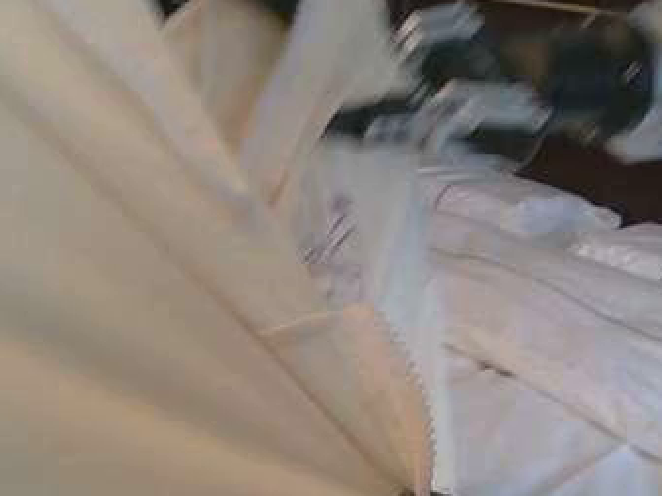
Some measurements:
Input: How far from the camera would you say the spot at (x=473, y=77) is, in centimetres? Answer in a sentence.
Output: The camera sees the spot at (x=473, y=77) at a depth of 39.0 centimetres.
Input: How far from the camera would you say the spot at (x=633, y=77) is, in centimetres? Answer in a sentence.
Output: The camera sees the spot at (x=633, y=77) at a depth of 41.2 centimetres.
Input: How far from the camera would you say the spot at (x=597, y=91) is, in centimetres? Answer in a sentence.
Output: The camera sees the spot at (x=597, y=91) at a depth of 40.8 centimetres.
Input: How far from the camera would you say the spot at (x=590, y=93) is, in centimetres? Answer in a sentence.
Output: The camera sees the spot at (x=590, y=93) at a depth of 40.7 centimetres.
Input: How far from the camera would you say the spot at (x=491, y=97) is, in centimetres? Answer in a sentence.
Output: The camera sees the spot at (x=491, y=97) at a depth of 38.3 centimetres.
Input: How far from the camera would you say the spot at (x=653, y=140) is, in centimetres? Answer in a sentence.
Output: The camera sees the spot at (x=653, y=140) at a depth of 44.4 centimetres.
